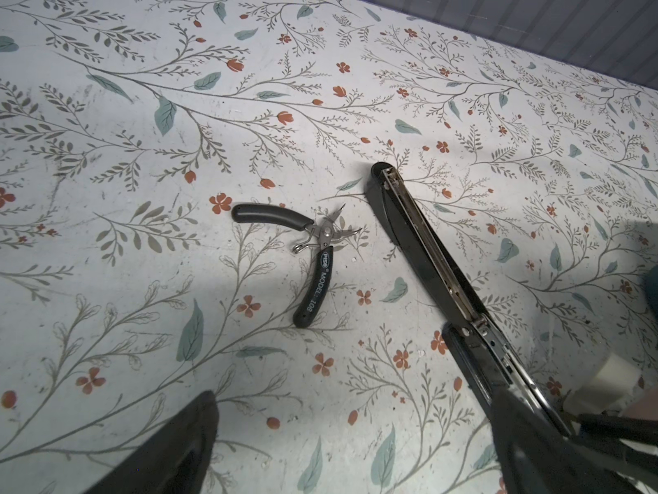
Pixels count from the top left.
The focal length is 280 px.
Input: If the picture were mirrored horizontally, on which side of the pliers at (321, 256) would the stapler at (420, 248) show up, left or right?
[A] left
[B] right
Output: A
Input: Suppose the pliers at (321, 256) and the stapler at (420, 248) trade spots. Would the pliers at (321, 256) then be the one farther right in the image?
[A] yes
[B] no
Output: A
